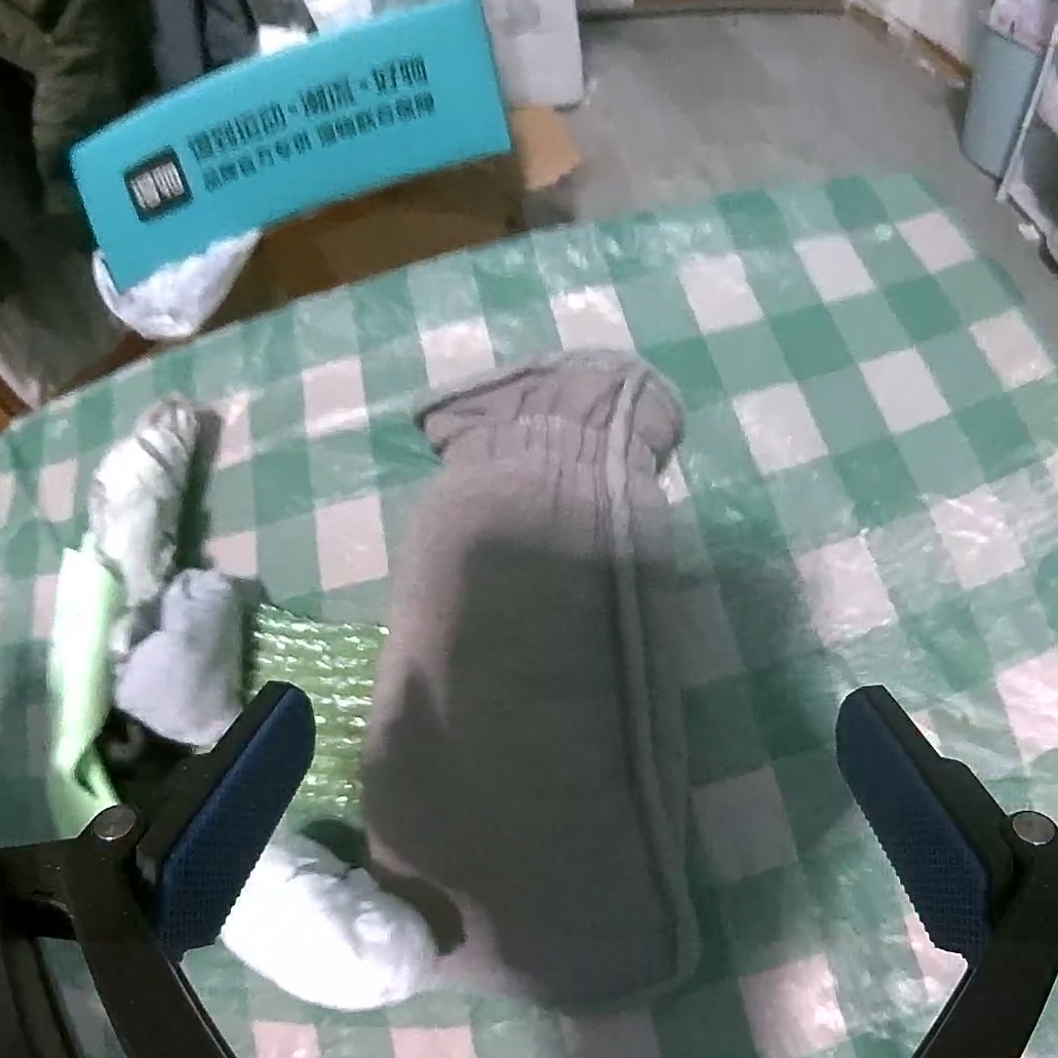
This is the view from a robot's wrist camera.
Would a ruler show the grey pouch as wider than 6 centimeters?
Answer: Yep.
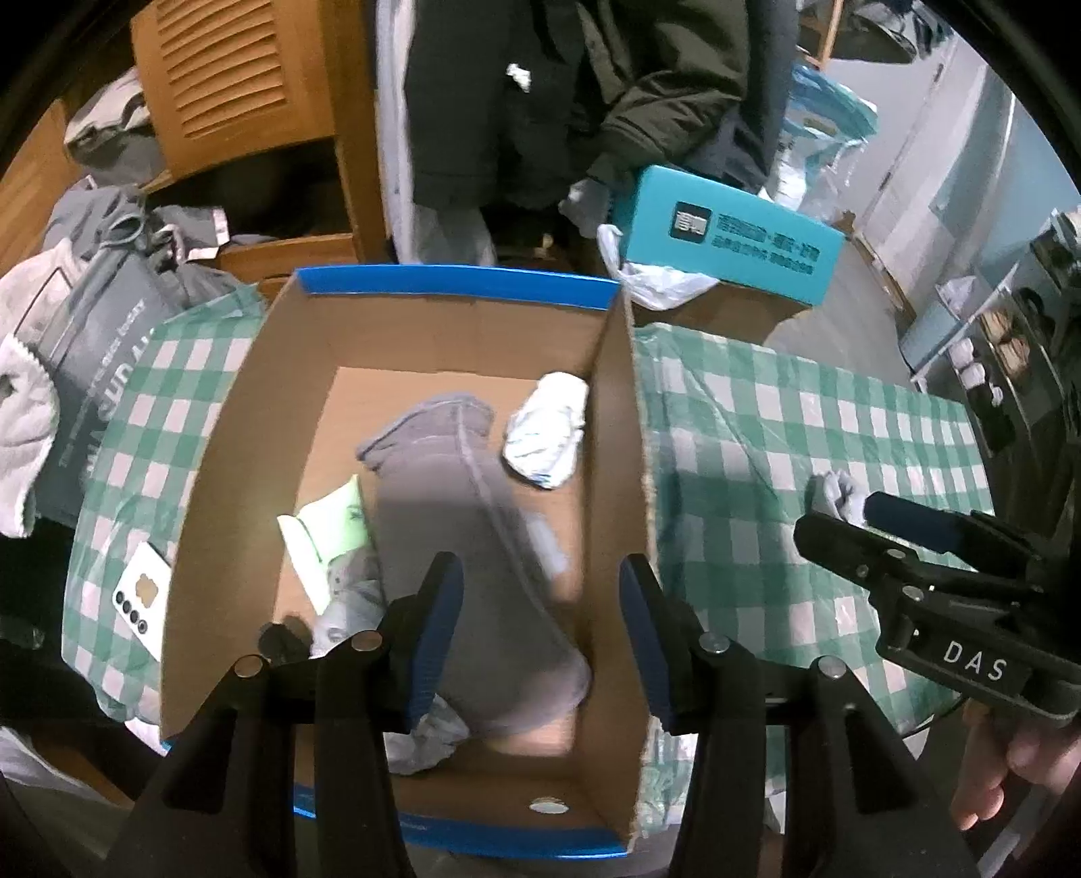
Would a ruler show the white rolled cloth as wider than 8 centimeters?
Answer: Nope.
